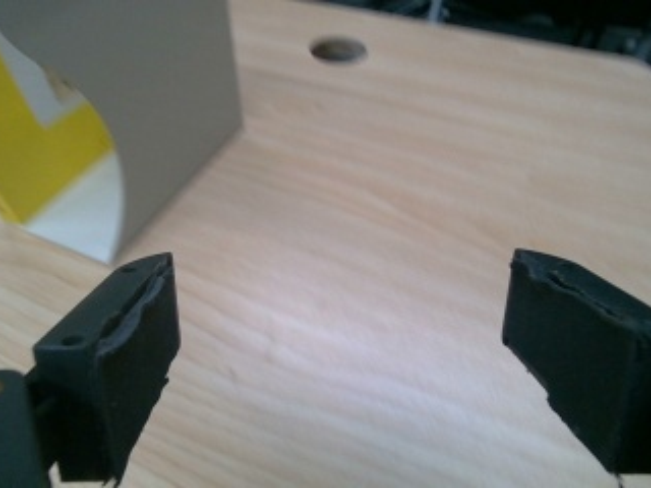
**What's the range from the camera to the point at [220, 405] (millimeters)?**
181

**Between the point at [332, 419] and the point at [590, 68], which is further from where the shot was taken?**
point at [590, 68]

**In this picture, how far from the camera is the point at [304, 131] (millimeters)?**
306

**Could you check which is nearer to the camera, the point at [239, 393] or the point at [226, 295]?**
point at [239, 393]

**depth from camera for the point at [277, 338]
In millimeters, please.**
203

